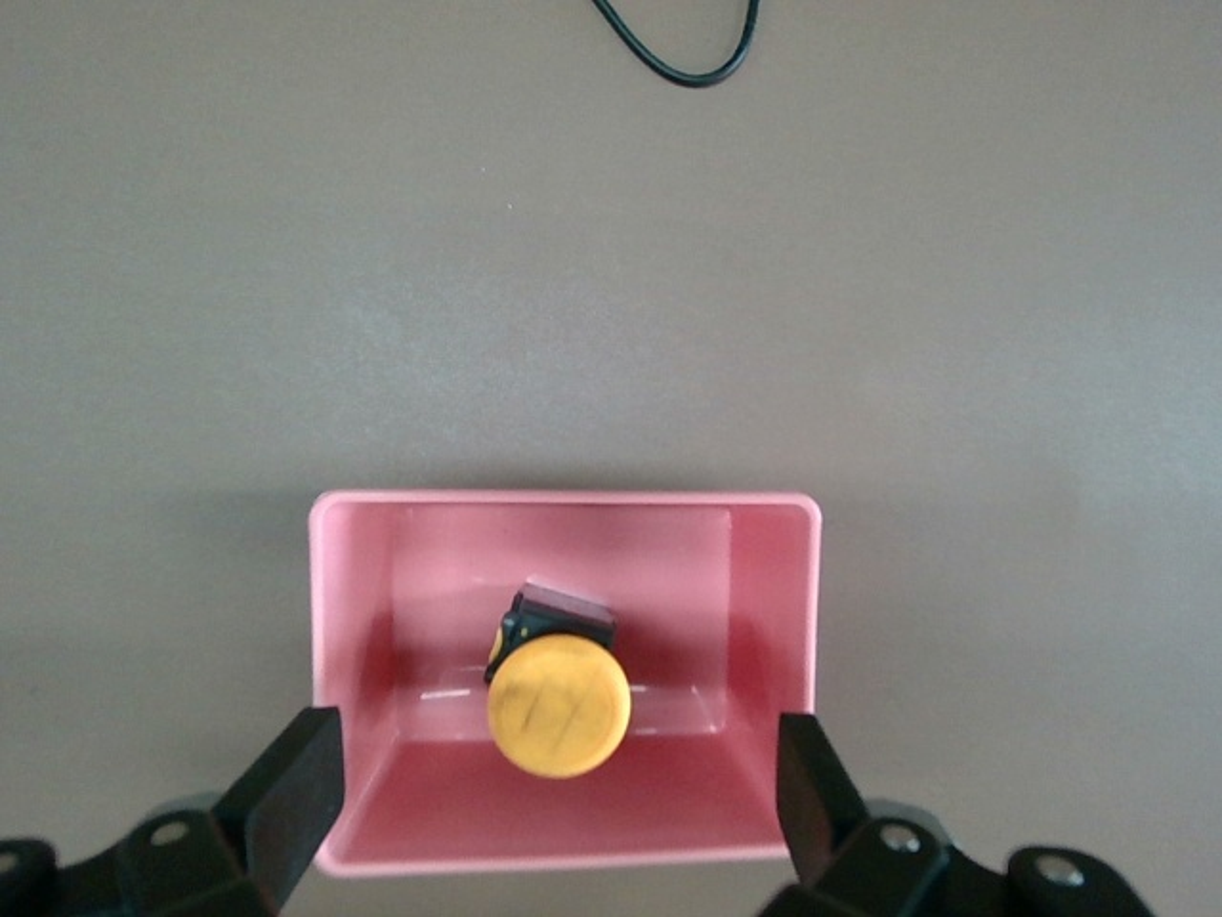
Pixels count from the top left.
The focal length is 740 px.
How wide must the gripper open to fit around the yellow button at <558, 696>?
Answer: Width-wise, the yellow button at <558, 696> comes in at 3.7 cm.
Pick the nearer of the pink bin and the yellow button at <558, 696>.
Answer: Between the pink bin and the yellow button at <558, 696>, the one more in the foreground is the yellow button.
